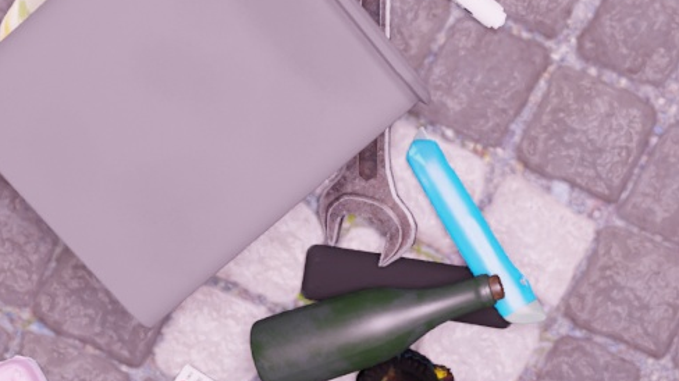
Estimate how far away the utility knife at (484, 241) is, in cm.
88.1
